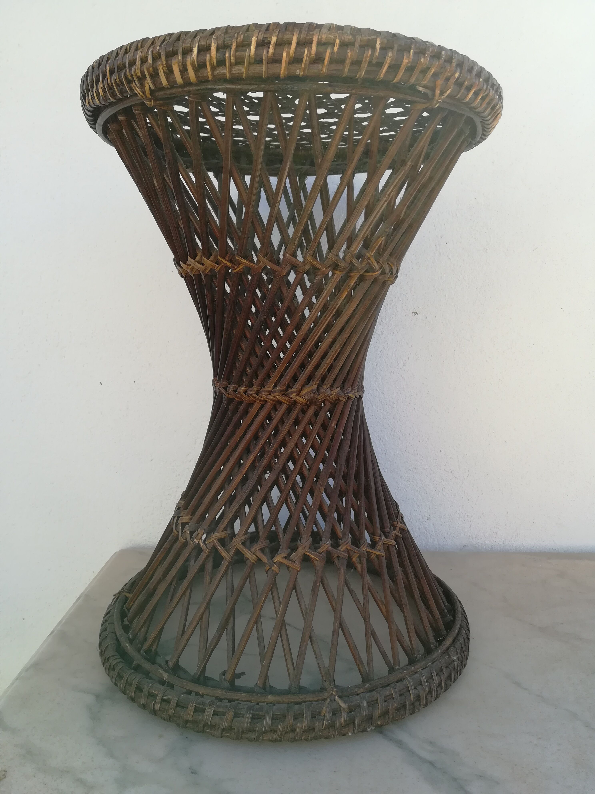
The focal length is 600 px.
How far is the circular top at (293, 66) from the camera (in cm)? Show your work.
Edge pixels: (80, 82), (500, 90)
Real size: about 34.1 cm
Size in pixels = sqrt((500 - 80)^2 + (90 - 82)^2) = 420 px
Distance from the camera = focal length * real size / size in pixels = 600 * 34.1 / 420 = 48.7 cm
